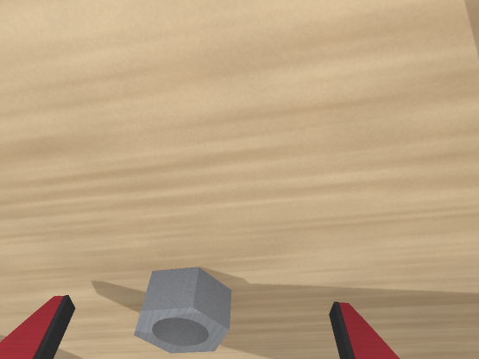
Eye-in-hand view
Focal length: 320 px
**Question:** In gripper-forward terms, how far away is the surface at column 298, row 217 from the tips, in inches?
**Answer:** The surface at column 298, row 217: 0.2 in.

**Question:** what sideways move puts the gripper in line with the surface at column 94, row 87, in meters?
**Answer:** Roughly 0.022 m left for the surface at column 94, row 87.

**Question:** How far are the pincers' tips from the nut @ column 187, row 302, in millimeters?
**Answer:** Estimated at 15 mm.

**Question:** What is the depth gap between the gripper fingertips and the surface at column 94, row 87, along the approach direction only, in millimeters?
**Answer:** 7 mm or so.

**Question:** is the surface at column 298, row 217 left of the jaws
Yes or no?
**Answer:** no

